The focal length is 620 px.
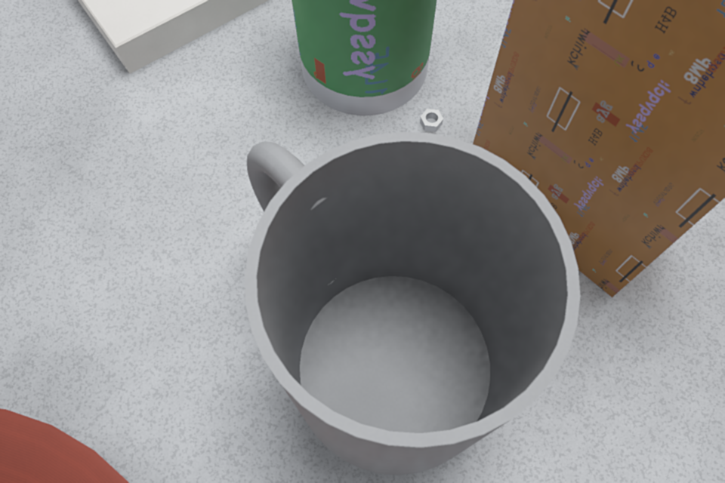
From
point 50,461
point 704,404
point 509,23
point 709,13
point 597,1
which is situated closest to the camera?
point 709,13

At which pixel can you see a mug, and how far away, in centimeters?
(407, 293), 26.4 centimeters

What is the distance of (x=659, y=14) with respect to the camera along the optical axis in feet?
0.514

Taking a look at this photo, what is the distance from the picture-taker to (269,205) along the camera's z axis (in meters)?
0.162

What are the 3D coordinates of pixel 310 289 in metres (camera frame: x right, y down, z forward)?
(-0.020, 0.018, 0.230)

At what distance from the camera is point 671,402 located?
9.78 inches

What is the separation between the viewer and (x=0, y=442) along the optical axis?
230 mm

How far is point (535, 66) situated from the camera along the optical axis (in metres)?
0.204

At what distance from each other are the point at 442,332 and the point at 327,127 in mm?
116

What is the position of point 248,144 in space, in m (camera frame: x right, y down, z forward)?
(-0.056, -0.047, 0.300)

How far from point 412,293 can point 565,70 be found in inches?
4.38

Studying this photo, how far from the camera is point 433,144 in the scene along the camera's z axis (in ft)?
0.559

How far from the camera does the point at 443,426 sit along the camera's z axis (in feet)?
0.792

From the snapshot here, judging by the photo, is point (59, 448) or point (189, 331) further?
point (189, 331)

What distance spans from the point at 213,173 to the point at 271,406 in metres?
0.114

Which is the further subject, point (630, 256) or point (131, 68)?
point (131, 68)

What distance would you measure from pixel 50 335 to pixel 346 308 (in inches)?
4.96

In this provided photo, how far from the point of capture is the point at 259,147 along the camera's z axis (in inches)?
7.58
